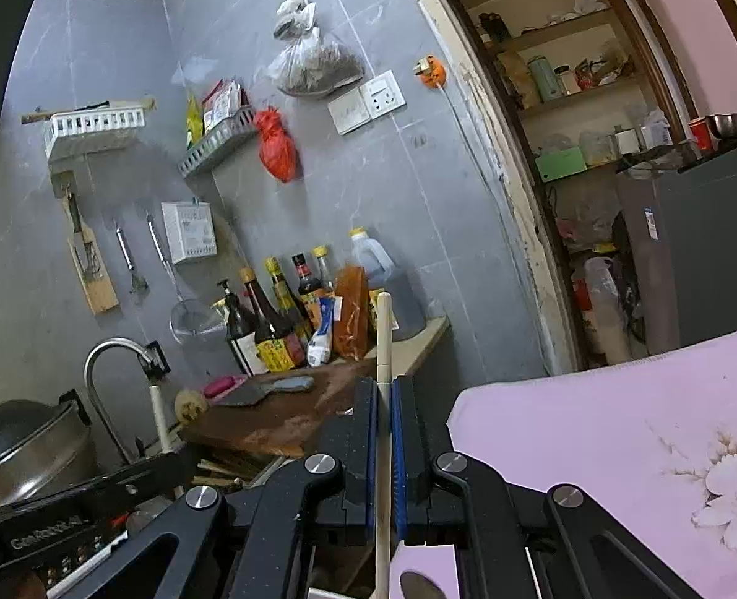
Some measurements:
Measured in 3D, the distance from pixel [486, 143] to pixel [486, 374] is 0.505 m.
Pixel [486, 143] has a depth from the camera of 0.674 m.
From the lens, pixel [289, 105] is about 0.828 m away.
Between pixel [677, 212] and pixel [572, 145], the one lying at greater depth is pixel [572, 145].
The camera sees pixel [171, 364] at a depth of 0.815 m.
